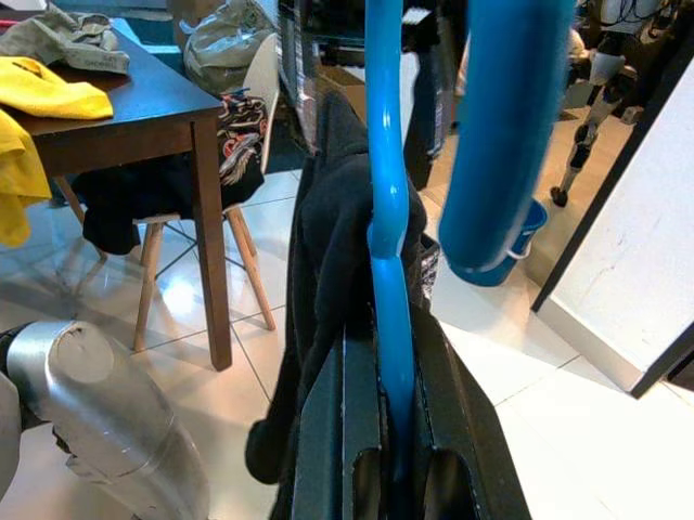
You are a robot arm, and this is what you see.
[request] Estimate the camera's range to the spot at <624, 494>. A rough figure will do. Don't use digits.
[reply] thirty-six inches
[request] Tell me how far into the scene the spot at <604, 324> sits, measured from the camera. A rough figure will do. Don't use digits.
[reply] forty-four inches
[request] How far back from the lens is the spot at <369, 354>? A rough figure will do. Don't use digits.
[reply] three inches
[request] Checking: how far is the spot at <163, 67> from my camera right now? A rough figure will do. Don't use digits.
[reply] thirty-five inches
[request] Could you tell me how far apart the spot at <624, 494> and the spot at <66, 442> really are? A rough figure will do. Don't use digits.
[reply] forty-one inches
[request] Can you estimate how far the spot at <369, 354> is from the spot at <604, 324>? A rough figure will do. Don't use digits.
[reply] forty-nine inches
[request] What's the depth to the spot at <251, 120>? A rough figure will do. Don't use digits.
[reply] forty-one inches
